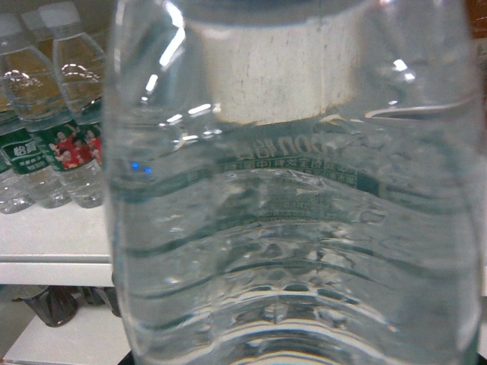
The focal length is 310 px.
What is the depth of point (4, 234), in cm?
40.1
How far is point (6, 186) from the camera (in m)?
0.418
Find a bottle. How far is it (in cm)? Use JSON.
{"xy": [29, 80], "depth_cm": 32.3}
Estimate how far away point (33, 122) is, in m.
0.337
